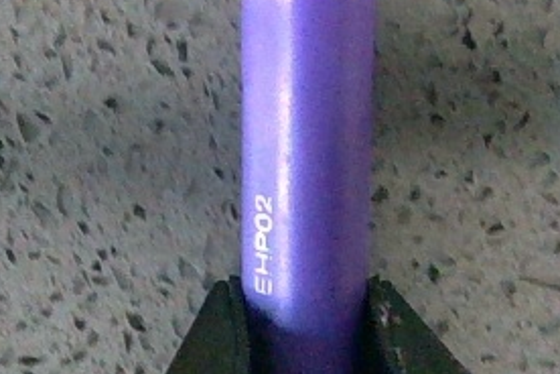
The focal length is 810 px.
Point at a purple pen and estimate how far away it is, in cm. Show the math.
Position in the image: (309, 11)
Endpoints: (241, 278), (365, 282)
Size in the image = sqrt((365 - 241)^2 + (282 - 278)^2) = 124 px
Actual size: about 1.4 cm
Depth = focal length * actual size / size in the image = 810 * 1.4 / 124 = 9.1 cm
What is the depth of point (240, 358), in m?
0.08
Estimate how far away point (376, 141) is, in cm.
10.5
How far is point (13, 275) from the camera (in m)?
0.11
